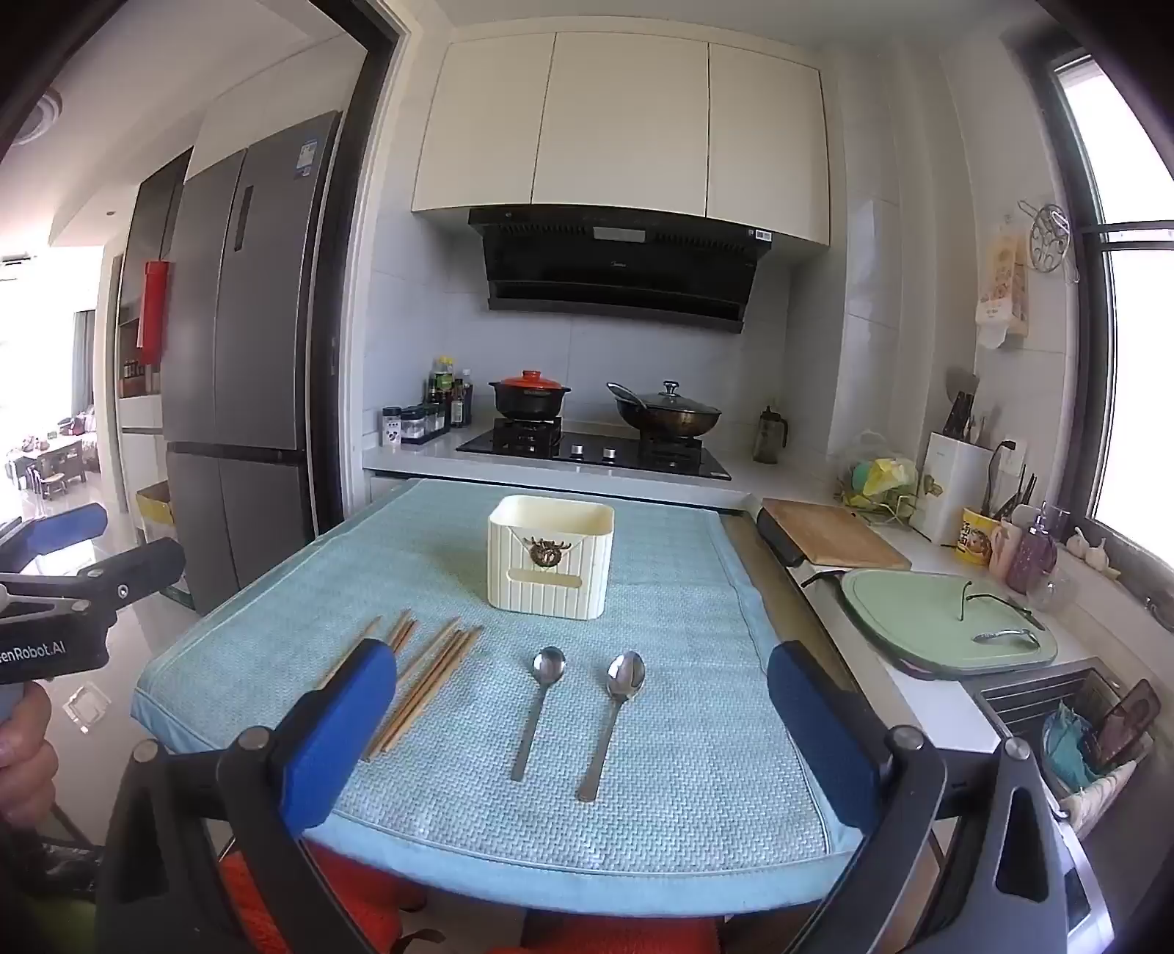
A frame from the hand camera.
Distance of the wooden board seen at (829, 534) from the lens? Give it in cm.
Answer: That's 75.2 centimeters.
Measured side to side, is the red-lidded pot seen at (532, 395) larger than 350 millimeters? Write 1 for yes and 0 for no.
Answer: 0
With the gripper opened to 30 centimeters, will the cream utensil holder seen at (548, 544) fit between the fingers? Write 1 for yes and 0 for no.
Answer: 1
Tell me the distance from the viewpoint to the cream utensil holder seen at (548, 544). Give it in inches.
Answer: 22.0 inches from the camera.
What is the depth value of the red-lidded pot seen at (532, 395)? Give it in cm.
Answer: It's 128.7 centimeters away.
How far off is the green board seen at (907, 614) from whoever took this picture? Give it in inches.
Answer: Estimated at 19.1 inches.
